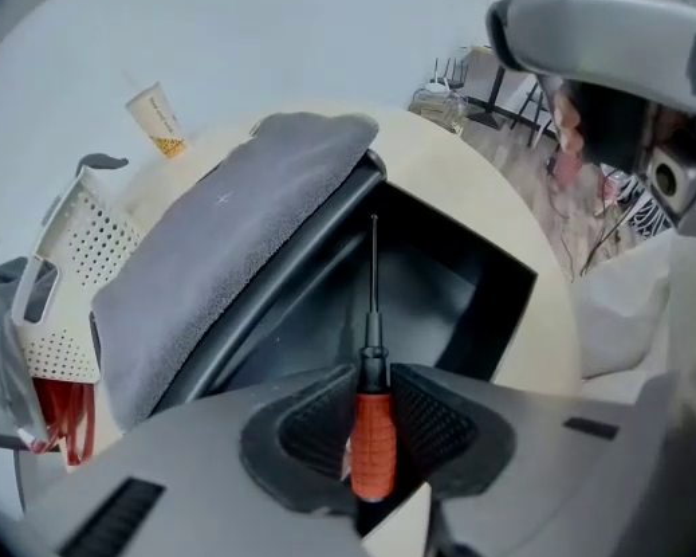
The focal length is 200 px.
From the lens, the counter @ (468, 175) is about 20.4 centimetres away.
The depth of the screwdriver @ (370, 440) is 10.4 centimetres.
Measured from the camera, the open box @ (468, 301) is 14.6 centimetres away.
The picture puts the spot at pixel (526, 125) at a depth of 129.4 centimetres.
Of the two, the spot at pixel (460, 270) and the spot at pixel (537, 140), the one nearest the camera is the spot at pixel (460, 270).
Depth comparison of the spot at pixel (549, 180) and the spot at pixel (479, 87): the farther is the spot at pixel (479, 87).
